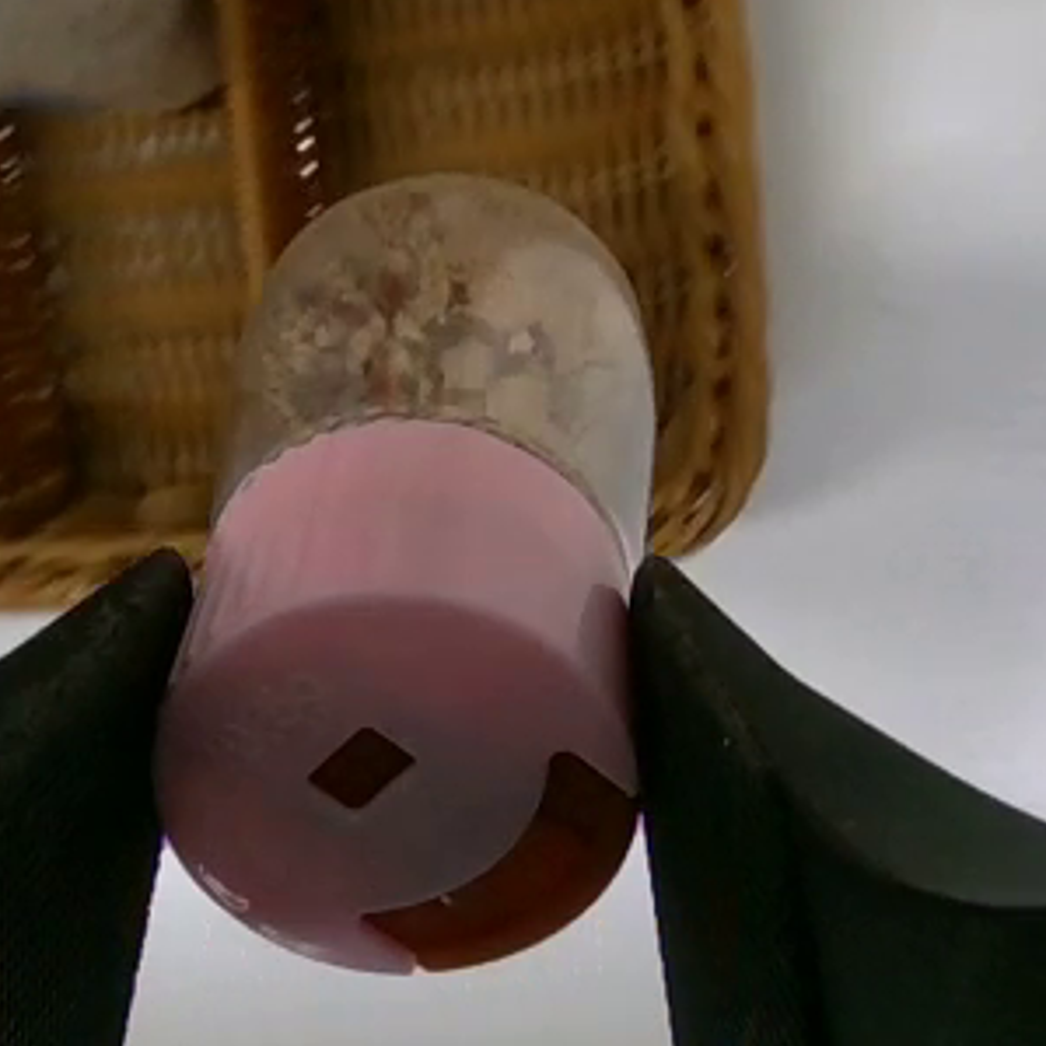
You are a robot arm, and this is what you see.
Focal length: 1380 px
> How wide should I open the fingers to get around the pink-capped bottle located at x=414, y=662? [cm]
4.0 cm
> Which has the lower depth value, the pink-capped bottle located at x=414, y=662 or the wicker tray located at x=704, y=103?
the pink-capped bottle
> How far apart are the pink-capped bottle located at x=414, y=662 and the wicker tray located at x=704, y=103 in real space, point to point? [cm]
18.9 cm
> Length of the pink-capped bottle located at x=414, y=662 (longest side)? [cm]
8.9 cm
